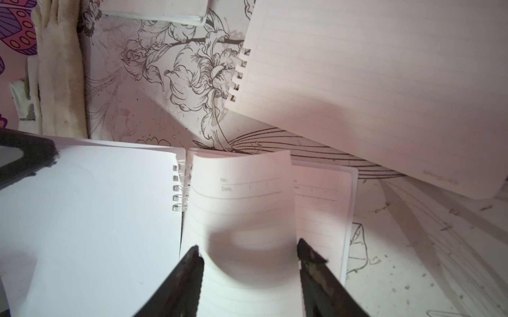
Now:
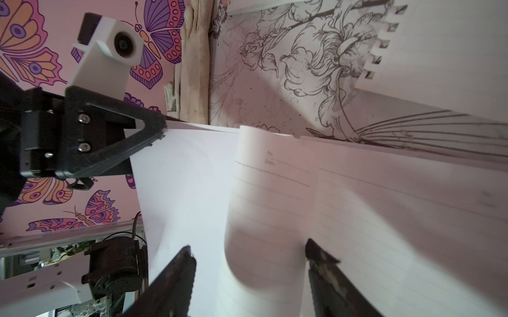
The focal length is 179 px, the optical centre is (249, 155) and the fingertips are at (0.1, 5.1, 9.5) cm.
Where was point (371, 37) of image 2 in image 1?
[232, 68]
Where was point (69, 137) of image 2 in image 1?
out of view
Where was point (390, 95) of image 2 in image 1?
[246, 115]
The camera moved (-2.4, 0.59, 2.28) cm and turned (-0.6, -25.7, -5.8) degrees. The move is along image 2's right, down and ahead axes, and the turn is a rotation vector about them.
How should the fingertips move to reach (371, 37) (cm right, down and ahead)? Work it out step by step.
In image 1: (232, 68)
Lens distortion: small
With the camera's turn undone = (232, 68) rotated by (0.6, 25.7, 5.8) degrees = (325, 62)
Disparity in x = 325 - 371 = -46 px
Pixels from centre = 325 - 249 = 76 px
Depth = (focal length * move right - pixels from centre * move ahead) / disparity = (179 * (-2.4) - 76 * 2.28) / (-46) = (-429.6 - 173.28) / (-46) = -602.88 / (-46) = 13.1 cm
Right of the camera ≈ 9.0 cm
Down from the camera ≈ -8.1 cm
From the fingertips = (right, down, depth) - fingertips = (9.0, -8.1, 13.1) - (0.1, 5.1, 9.5) = (8.9, -13.2, 3.6) cm
Would the fingertips close on that exact spot? no
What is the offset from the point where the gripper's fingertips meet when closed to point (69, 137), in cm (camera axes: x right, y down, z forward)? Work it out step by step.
In image 1: out of view, so can't triangulate
Depth by eye ≈ 12.7 cm
Right of the camera = (x - centre x) * depth / focal length = (69 - 249) * 12.7 / 179 = -12.8 cm
Down from the camera = (y - centre y) * depth / focal length = (137 - 155) * 12.7 / 179 = -1.3 cm
From the fingertips = (right, down, depth) - fingertips = (-12.8, -1.3, 12.7) - (0.1, 5.1, 9.5) = (-12.9, -6.4, 3.2) cm
Would the fingertips close on that exact spot? no
